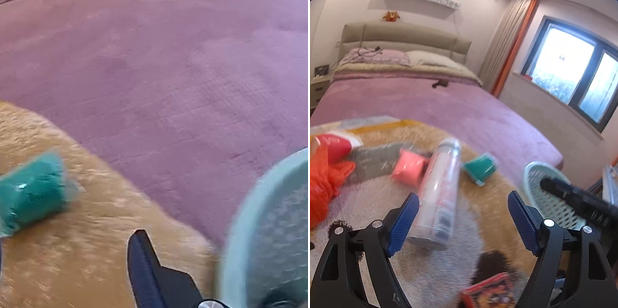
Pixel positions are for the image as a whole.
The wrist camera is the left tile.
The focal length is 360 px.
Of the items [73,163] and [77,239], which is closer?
[77,239]

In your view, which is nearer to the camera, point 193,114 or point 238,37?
point 193,114

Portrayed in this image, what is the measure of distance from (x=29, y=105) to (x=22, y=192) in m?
0.527

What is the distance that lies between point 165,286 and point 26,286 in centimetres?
14.2

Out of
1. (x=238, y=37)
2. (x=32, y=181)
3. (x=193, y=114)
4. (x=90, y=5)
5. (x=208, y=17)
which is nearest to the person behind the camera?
(x=32, y=181)

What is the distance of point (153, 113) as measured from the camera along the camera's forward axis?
63.6 cm

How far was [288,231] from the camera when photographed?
323mm

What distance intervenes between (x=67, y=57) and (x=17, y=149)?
0.602 metres

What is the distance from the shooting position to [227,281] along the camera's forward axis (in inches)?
8.48

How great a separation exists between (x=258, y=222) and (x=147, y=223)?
0.081 metres

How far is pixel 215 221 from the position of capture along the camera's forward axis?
457 mm

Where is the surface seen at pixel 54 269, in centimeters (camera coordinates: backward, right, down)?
(-20.4, -5.8, 7.1)

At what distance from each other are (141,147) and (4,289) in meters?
0.395

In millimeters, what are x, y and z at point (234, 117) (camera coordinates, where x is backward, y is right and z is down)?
(-609, 140, -62)

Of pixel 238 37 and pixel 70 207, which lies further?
pixel 238 37

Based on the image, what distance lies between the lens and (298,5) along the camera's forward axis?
97.0 cm

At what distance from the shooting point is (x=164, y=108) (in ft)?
2.103

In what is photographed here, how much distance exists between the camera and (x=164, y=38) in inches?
33.39

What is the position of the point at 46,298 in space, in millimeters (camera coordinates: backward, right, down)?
(-191, -59, 85)

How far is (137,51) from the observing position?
0.818 metres

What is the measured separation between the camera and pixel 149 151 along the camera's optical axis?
0.563m

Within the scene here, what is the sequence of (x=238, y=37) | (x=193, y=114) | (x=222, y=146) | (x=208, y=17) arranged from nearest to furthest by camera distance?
(x=222, y=146) < (x=193, y=114) < (x=238, y=37) < (x=208, y=17)

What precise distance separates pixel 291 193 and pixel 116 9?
0.901m
